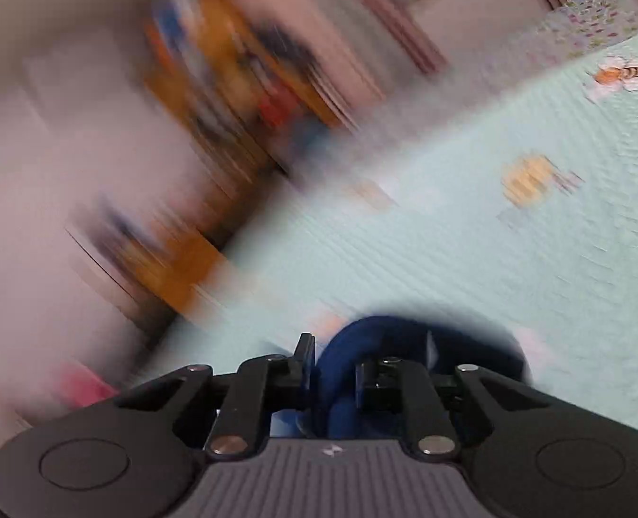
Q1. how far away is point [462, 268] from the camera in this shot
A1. 39.1 centimetres.

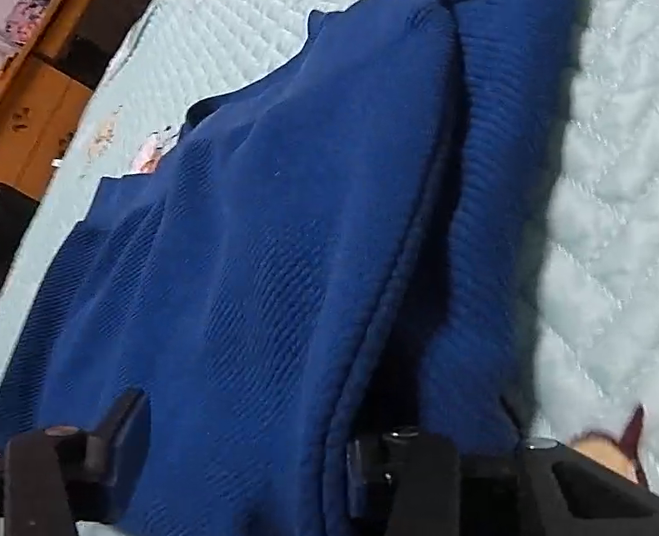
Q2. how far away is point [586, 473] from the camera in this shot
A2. 7.9 centimetres.

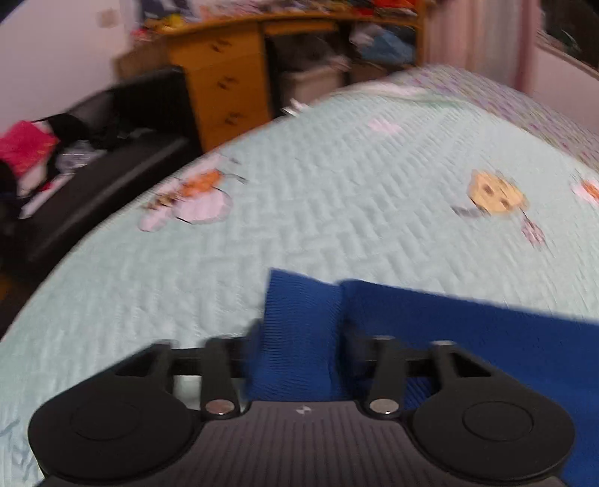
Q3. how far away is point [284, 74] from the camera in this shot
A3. 141.2 centimetres.

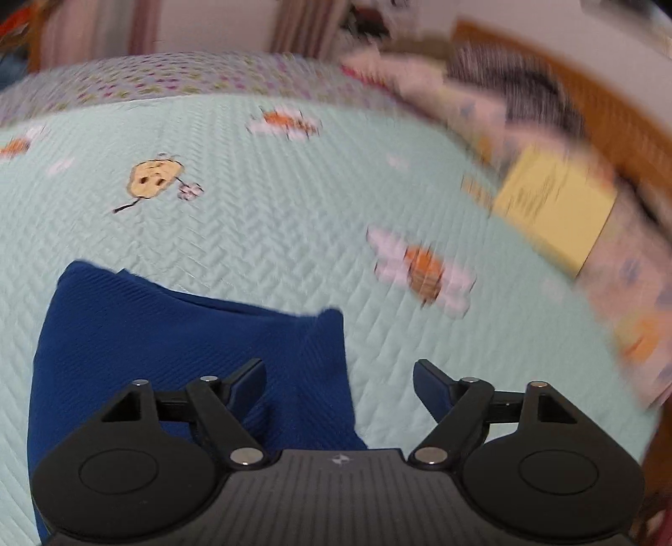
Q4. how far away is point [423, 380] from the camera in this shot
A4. 12.6 centimetres.

